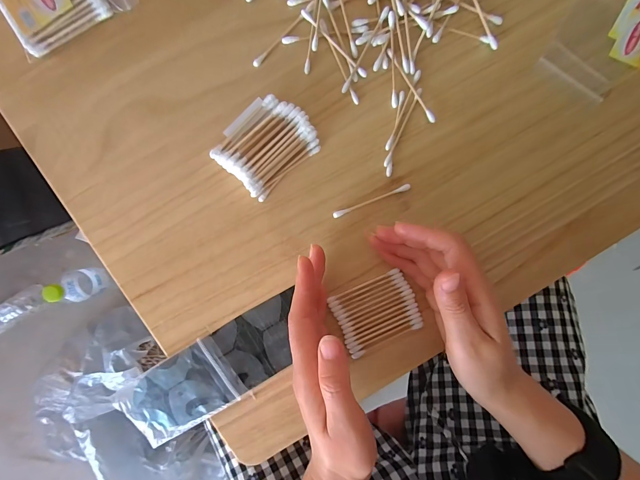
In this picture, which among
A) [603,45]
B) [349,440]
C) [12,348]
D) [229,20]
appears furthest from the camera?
[12,348]

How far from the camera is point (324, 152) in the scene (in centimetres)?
26.1

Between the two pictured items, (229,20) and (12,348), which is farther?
(12,348)

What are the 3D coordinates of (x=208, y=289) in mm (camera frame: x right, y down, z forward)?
(-98, 43, 268)

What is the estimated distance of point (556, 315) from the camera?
0.32m

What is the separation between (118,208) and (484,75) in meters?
0.34

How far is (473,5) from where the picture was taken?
258mm

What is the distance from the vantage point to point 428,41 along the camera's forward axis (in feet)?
0.83

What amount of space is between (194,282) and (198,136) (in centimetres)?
12.6

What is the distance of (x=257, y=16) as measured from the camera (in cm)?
25.0

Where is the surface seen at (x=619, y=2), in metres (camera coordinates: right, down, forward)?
(0.263, -0.209, 0.268)

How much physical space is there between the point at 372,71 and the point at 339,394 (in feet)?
0.81

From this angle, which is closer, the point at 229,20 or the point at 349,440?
the point at 349,440

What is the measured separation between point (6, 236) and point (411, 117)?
0.86m

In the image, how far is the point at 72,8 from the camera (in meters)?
0.23

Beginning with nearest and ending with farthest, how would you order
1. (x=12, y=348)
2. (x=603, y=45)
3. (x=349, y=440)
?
(x=349, y=440), (x=603, y=45), (x=12, y=348)

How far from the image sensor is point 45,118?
0.25 metres

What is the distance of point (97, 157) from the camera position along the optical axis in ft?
0.83

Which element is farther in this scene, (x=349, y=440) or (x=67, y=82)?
(x=67, y=82)

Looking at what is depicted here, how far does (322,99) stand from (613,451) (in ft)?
1.11

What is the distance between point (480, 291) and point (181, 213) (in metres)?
0.24

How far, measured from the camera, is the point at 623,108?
279 millimetres

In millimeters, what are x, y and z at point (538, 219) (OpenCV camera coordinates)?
(201, -19, 281)
